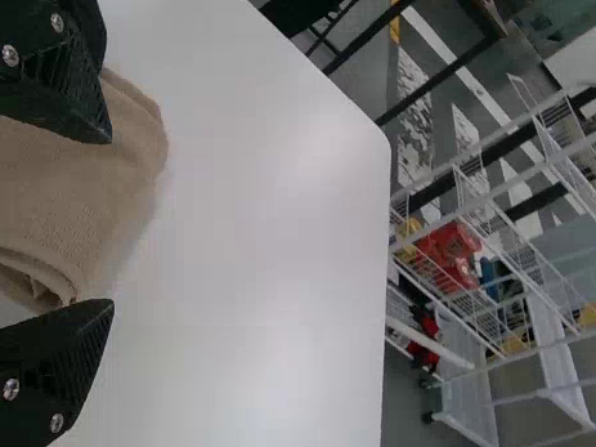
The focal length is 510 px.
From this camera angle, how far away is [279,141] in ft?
2.153

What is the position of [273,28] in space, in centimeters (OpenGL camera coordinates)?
(-3.9, 31.1, -80.6)

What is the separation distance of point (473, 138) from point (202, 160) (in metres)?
4.336

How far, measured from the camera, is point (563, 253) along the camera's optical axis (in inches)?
89.92

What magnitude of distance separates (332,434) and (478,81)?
598.6cm

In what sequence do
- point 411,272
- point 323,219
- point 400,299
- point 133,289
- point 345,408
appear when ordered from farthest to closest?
point 400,299 → point 411,272 → point 323,219 → point 345,408 → point 133,289

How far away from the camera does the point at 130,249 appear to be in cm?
41.8

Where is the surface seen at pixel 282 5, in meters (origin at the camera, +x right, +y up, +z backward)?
(-0.072, 1.001, -2.313)

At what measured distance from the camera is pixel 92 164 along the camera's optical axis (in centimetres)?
35.9

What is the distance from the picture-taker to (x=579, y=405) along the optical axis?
1826mm

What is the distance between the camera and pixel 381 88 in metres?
3.515

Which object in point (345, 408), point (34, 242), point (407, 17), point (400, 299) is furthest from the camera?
point (407, 17)

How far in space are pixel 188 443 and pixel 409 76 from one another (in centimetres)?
406.6

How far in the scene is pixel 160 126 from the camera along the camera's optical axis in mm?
420

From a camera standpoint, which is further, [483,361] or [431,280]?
[483,361]

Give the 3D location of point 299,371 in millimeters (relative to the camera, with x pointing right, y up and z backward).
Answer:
(1, -140, -478)

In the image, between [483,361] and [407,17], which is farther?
[407,17]

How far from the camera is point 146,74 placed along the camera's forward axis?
539 mm

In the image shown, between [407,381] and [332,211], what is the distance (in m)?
1.519

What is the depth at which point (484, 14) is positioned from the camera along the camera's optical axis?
5.656 feet

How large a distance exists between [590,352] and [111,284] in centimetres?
216.9

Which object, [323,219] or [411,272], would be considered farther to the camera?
[411,272]

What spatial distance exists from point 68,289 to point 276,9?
2.284 metres
